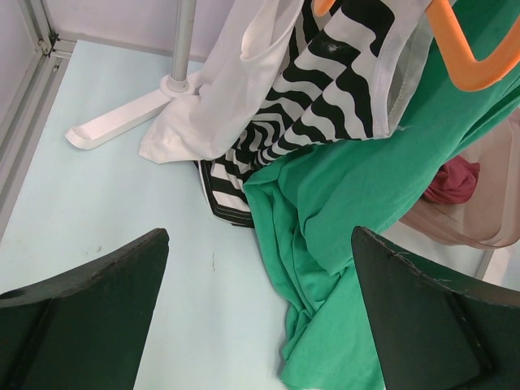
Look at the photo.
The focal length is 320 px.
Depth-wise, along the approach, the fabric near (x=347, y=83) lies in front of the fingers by 5.5 inches.
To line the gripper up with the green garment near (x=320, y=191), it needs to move 2.6 inches to the right.
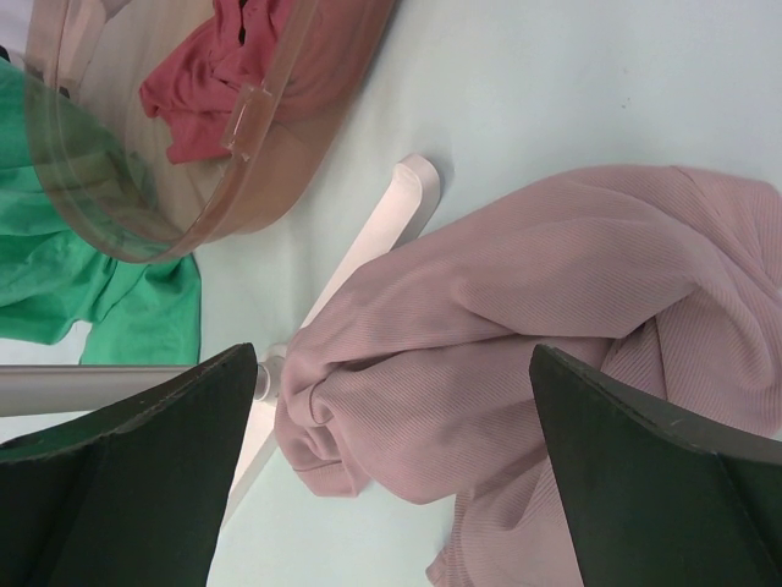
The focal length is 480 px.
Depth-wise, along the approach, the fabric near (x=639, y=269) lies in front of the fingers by 2.0 inches.
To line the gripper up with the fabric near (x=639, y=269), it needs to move 4.0 inches to the right.
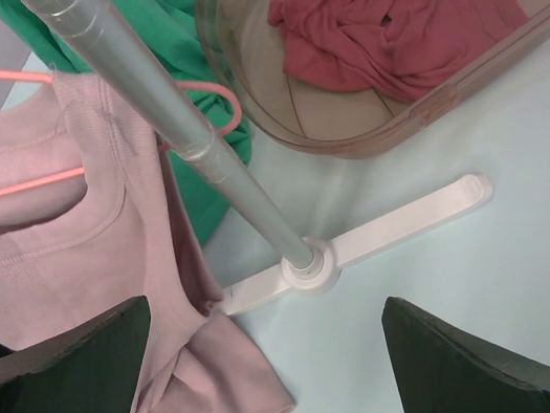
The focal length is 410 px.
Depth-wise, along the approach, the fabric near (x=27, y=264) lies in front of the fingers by 3.9 inches.
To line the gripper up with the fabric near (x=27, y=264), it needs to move 6.8 inches to the left.
